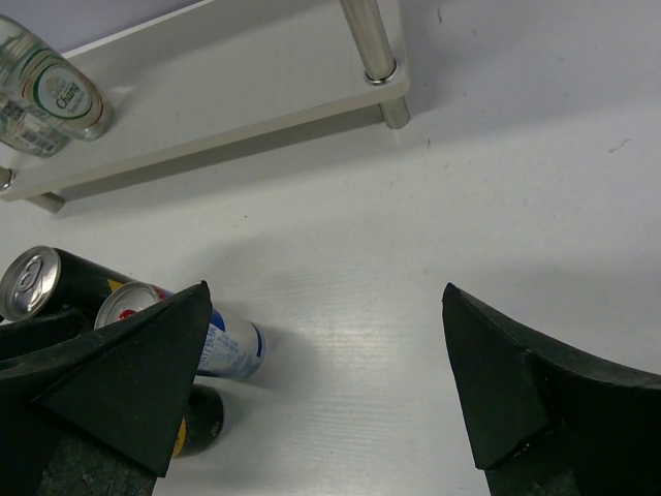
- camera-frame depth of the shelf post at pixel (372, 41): 30.3 centimetres
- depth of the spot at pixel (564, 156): 32.9 centimetres
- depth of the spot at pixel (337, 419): 31.7 centimetres
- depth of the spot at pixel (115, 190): 50.4 centimetres
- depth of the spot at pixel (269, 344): 35.9 centimetres
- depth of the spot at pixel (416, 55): 41.8 centimetres
